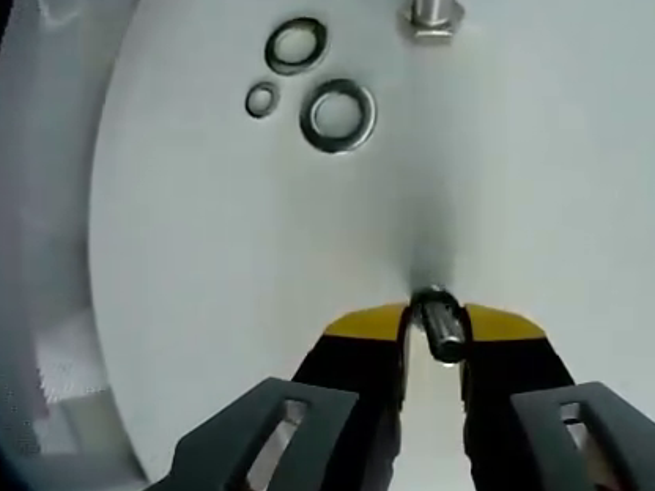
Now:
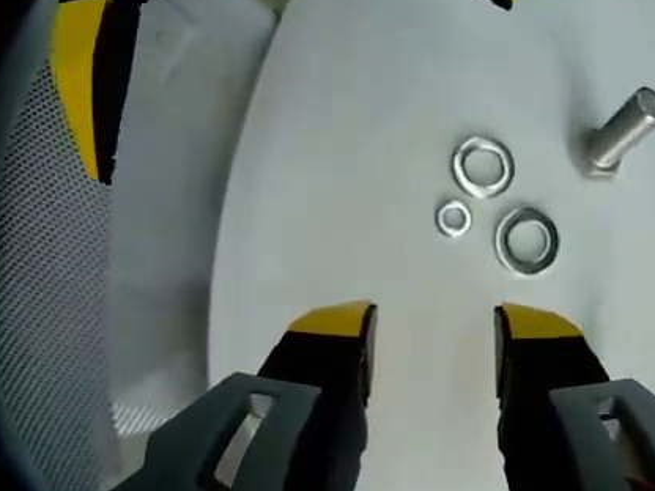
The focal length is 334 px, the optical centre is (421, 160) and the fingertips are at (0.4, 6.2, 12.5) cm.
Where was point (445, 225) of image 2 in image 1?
[253, 108]
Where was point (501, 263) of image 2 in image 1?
[307, 142]
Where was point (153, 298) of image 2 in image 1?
[51, 240]
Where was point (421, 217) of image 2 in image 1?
[233, 107]
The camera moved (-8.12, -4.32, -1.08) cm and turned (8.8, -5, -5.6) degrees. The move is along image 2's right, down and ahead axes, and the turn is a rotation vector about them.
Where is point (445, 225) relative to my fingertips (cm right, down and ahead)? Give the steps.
Same point in image 1: (253, 108)
Lens distortion: too large to triangulate
Depth by eye ~ 17.1 cm
Right of the camera = (x - centre x) * depth / focal length = (445 - 421) * 17.1 / 334 = 1.2 cm
Down from the camera = (y - centre y) * depth / focal length = (225 - 160) * 17.1 / 334 = 3.3 cm
Offset = (right, down, depth) - fingertips = (1.2, 3.3, 17.1) - (0.4, 6.2, 12.5) = (0.8, -2.9, 4.6) cm
Would closing now pinch that exact spot? no
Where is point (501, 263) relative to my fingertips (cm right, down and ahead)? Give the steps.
Same point in image 1: (307, 142)
Lens distortion: small
Corrected for the turn = (307, 142) rotated by (-8.8, 5, 5.6) degrees = (338, 184)
Disparity in x = 338 - 501 = -163 px
Pixels from centre = 338 - 421 = -83 px
Depth = (focal length * move right - pixels from centre * move ahead) / disparity = (334 * (-8.12) - (-83) * (-1.08)) / (-163) = (-2712.08 - 89.64) / (-163) = -2801.72 / (-163) = 17.2 cm
Right of the camera ~ 4.3 cm
Down from the camera ~ 5.6 cm
Offset = (right, down, depth) - fingertips = (4.3, 5.6, 17.2) - (0.4, 6.2, 12.5) = (3.9, -0.6, 4.7) cm
Would closing now pinch that exact spot? no
